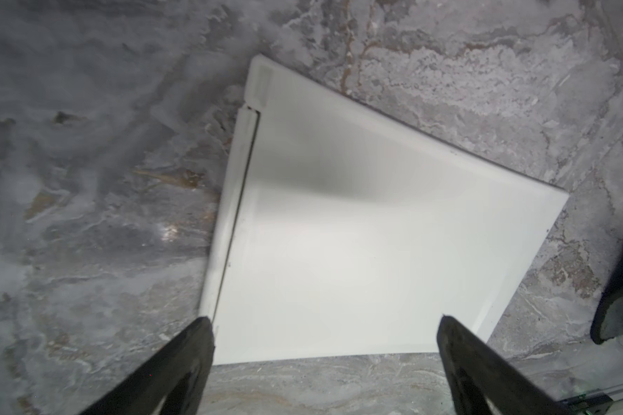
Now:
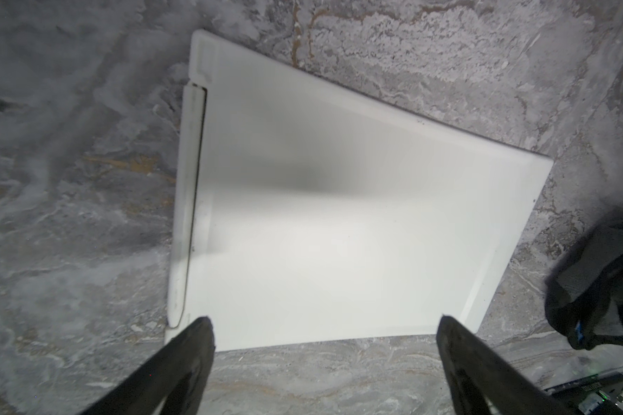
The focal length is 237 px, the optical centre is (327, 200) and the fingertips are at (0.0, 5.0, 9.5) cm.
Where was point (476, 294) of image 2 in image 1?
[484, 316]
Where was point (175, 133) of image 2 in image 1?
[223, 151]
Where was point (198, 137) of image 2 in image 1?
[246, 158]
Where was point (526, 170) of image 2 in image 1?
[543, 202]
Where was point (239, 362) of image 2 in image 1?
[257, 373]
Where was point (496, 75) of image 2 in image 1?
[525, 110]
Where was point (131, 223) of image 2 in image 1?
[171, 236]
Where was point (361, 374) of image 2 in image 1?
[370, 388]
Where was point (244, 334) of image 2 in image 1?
[264, 346]
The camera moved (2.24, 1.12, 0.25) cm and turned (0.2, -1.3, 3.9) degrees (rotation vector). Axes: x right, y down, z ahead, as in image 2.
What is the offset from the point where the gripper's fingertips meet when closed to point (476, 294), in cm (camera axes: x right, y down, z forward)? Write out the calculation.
In image 1: (484, 316)
Lens distortion: small
Corrected for the turn = (484, 316) rotated by (-0.2, 1.3, -3.9) degrees = (500, 308)
Shift in x = 500 - 476 = 24 px
Pixels from centre = 500 - 327 = 173 px
Depth = (focal length × move right - pixels from centre × move ahead) / shift = (237 × 2.24 - 173 × 0.25) / 24 = (530.88 - 43.25) / 24 = 487.63 / 24 = 20.3 cm
Right of the camera ≈ 12.8 cm
Down from the camera ≈ 7.6 cm
Offset = (right, down, depth) - fingertips = (12.8, 7.6, 20.3) - (0.0, 5.0, 9.5) = (12.8, 2.6, 10.8) cm
If I closed now, would that point be between the fingertips? no
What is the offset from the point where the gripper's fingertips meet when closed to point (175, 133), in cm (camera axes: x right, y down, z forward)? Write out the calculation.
In image 1: (223, 151)
Lens distortion: small
Corrected for the turn = (223, 151) rotated by (-0.2, 1.3, -3.9) degrees = (226, 159)
Shift in x = 226 - 175 = 51 px
Pixels from centre = 226 - 327 = -101 px
Depth = (focal length × move right - pixels from centre × move ahead) / shift = (237 × 2.24 - (-101) × 0.25) / 51 = (530.88 - (-25.25)) / 51 = 556.13 / 51 = 10.9 cm
Right of the camera ≈ -7.0 cm
Down from the camera ≈ -2.9 cm
Offset = (right, down, depth) - fingertips = (-7.0, -2.9, 10.9) - (0.0, 5.0, 9.5) = (-7.0, -7.9, 1.4) cm
If I closed now, would that point be between the fingertips? no
